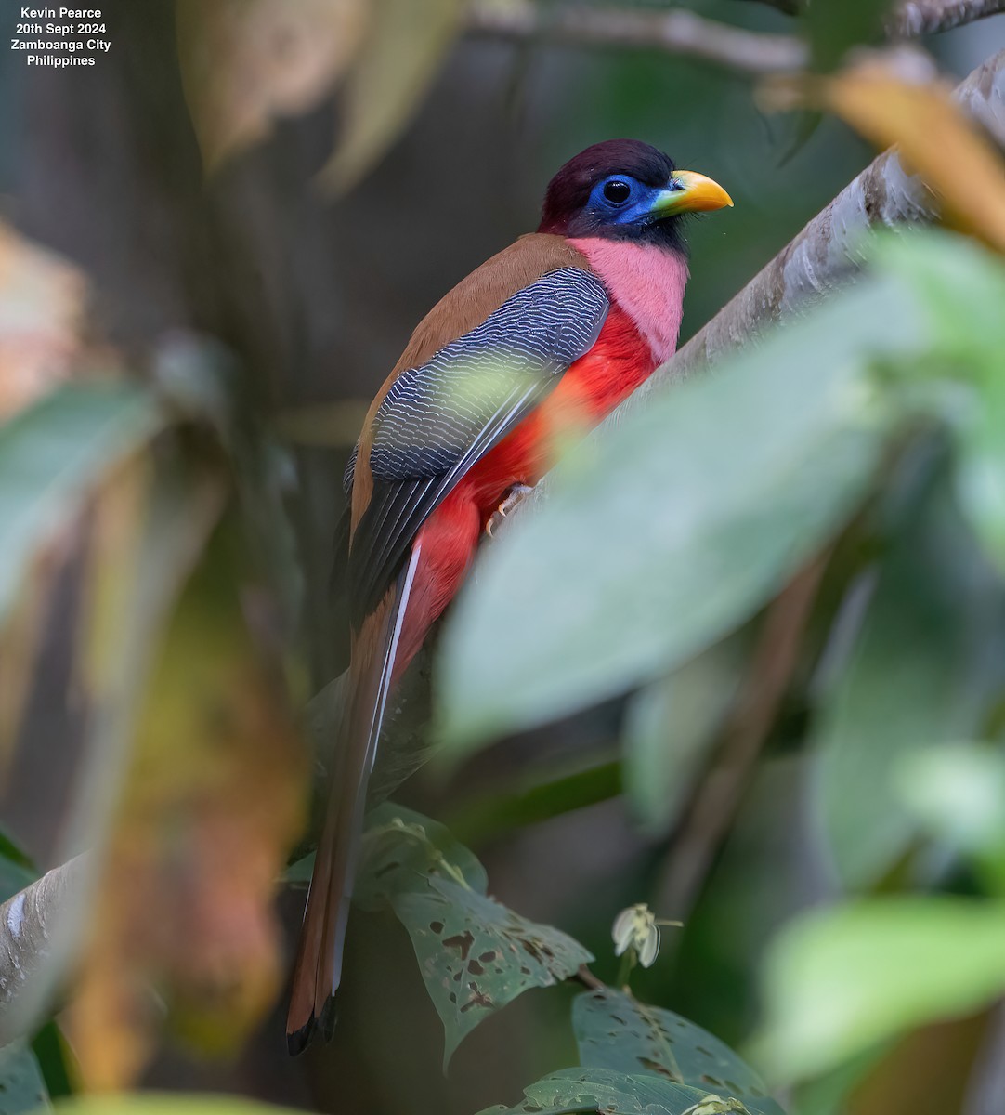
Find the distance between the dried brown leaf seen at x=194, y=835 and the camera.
about 0.413 m
